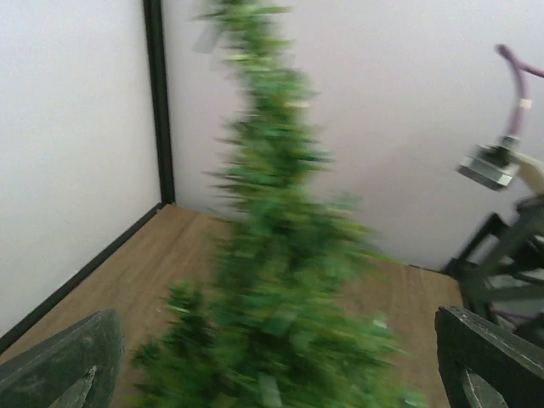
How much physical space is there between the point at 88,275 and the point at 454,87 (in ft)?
2.514

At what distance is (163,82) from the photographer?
2.460 feet

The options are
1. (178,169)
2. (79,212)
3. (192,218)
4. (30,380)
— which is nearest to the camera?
(30,380)

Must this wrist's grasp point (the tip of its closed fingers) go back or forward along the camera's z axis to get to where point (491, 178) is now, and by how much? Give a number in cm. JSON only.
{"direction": "forward", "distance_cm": 19.3}

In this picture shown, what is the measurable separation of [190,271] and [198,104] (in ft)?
1.252

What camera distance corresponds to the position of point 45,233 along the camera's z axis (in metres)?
0.563

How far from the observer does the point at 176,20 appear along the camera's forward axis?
2.259ft

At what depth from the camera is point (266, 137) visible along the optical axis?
12.1 centimetres

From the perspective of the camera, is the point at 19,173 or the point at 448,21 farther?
the point at 448,21

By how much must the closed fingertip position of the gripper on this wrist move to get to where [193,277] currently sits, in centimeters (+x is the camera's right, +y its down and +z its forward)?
(-16.2, 10.4, 55.8)

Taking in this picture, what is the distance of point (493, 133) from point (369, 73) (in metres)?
0.257

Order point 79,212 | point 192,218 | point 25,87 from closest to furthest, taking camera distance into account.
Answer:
point 25,87 < point 79,212 < point 192,218

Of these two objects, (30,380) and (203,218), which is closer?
(30,380)

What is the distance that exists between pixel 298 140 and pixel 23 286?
0.619 meters

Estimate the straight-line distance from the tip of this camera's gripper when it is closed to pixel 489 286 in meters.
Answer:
0.220

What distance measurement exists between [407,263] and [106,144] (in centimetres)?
72.4

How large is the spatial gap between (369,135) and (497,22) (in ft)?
0.892

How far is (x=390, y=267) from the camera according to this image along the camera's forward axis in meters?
0.729

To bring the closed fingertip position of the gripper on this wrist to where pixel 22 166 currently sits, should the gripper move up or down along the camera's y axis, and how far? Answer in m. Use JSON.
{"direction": "up", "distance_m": 0.096}

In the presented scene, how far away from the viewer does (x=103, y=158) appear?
25.84 inches

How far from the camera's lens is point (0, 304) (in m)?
0.512

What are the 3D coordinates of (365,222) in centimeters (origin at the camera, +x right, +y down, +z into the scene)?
(21.4, 3.6, 78.8)

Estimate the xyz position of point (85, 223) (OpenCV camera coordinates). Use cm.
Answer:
(-37.4, 3.3, 65.0)

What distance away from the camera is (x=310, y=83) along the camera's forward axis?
670 millimetres

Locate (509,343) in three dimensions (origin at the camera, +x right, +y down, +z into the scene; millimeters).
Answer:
(48, 28, 68)

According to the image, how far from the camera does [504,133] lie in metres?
0.609

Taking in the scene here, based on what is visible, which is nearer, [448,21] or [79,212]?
[448,21]
